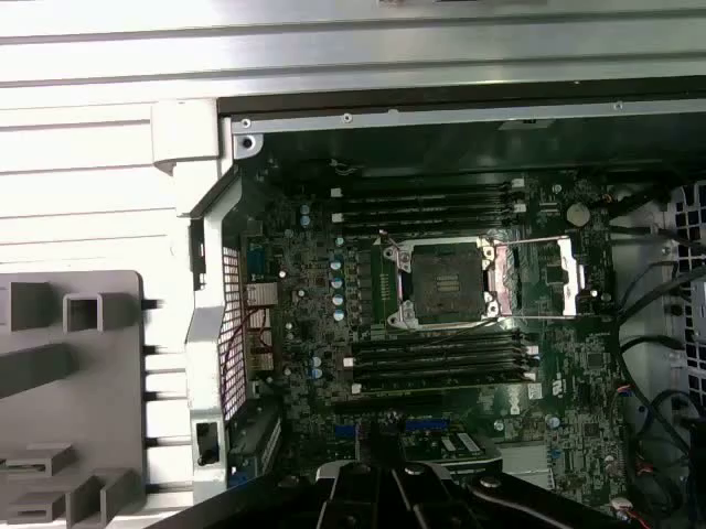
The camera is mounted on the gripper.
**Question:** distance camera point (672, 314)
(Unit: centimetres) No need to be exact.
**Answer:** roughly 38 centimetres

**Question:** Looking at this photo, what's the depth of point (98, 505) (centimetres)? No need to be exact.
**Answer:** roughly 35 centimetres

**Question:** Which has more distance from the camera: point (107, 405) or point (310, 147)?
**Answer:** point (107, 405)

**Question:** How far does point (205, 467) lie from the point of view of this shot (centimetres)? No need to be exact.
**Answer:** roughly 21 centimetres

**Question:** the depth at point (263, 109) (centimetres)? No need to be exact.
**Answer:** roughly 21 centimetres

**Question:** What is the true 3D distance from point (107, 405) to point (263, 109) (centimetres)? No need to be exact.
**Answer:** roughly 30 centimetres

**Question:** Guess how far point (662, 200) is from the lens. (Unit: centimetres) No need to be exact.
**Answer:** roughly 39 centimetres

